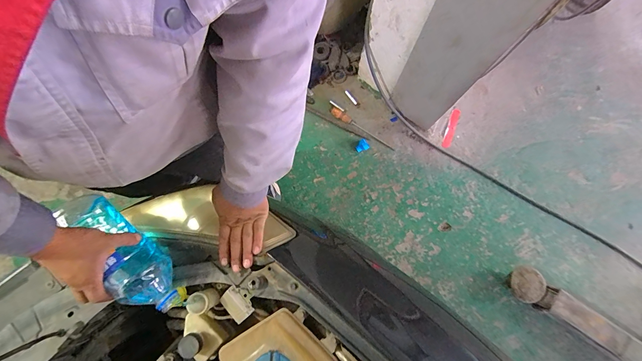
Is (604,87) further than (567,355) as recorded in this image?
Yes

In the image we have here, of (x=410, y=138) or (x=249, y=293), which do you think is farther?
(x=410, y=138)

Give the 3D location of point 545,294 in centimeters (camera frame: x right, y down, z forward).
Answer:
(85.6, 43.5, 113.1)

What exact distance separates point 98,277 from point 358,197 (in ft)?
3.29

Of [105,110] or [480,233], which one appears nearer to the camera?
[105,110]

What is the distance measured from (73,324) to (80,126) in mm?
487

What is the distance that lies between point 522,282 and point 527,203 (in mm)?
370

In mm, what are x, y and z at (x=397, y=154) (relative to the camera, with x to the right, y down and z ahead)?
(344, -116, 1341)

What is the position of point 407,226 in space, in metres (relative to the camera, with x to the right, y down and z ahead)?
(0.373, 0.197, 1.283)

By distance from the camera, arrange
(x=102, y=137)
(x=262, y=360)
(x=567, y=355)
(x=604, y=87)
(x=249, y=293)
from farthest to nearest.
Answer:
(x=604, y=87) > (x=567, y=355) > (x=249, y=293) > (x=262, y=360) > (x=102, y=137)

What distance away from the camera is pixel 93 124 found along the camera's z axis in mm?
270

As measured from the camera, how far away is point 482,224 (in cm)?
128.2

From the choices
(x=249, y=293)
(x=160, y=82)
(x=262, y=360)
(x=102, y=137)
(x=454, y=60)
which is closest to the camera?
(x=160, y=82)

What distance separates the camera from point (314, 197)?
1.31m

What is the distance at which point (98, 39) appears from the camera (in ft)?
0.64

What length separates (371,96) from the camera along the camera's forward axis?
1.38 m

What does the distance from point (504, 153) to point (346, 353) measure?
1.19 meters

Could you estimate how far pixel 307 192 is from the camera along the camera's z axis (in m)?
1.31

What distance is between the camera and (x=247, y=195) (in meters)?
0.49

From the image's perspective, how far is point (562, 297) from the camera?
1114 mm

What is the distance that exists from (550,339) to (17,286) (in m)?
1.73

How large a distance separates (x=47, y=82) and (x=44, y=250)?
314 millimetres

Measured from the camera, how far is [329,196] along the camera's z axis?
1310mm
